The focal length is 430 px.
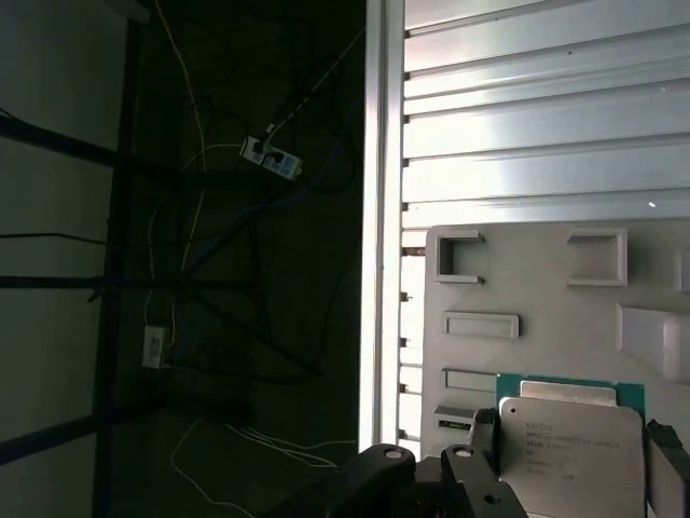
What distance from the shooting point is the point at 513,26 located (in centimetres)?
32.3

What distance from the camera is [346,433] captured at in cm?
121.4

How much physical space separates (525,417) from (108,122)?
179.0 centimetres

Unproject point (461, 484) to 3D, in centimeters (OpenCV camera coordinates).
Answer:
(2.7, 4.9, 9.6)

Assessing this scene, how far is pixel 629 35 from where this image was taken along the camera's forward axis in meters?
0.293

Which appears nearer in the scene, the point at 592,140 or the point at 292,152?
the point at 592,140

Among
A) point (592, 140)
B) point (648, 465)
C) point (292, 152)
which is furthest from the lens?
point (292, 152)

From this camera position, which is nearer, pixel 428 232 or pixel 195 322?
pixel 428 232

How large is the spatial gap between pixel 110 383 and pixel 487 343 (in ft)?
5.371

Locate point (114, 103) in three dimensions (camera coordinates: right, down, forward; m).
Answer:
(-0.853, -0.613, 1.582)

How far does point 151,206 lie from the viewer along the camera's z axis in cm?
160.8

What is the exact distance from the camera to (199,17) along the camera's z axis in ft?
5.167

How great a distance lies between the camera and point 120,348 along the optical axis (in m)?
1.607

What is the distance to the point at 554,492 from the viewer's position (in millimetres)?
135

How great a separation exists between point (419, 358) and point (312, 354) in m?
0.963

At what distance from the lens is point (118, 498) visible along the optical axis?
1.562 m

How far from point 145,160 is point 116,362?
77.3 cm

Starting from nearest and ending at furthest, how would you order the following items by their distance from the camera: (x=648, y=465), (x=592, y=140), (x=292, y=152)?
1. (x=648, y=465)
2. (x=592, y=140)
3. (x=292, y=152)

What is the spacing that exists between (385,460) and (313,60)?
55.84 inches

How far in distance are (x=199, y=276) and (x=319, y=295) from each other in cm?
47.3

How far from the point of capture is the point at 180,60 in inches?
62.81

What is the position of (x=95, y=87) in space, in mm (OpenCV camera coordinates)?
(-888, -643, 1516)

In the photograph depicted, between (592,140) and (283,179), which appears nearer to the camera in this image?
(592,140)
